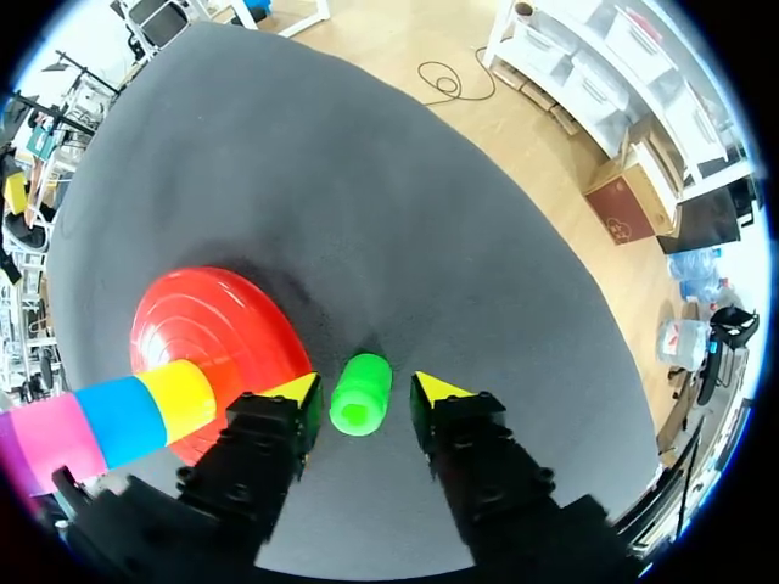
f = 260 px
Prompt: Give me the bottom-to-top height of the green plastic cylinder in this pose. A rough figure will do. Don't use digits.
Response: five centimetres

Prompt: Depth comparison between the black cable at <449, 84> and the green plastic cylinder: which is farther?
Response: the black cable

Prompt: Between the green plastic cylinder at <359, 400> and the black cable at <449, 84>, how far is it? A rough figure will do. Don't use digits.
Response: one hundred twenty-seven centimetres

